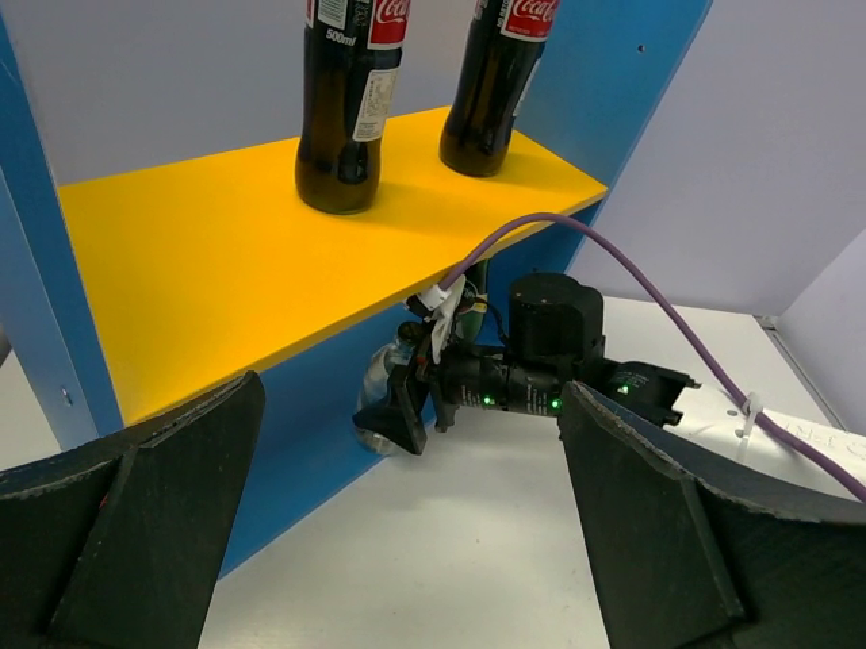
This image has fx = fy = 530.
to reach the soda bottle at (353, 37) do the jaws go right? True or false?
false
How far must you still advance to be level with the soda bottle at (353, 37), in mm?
254
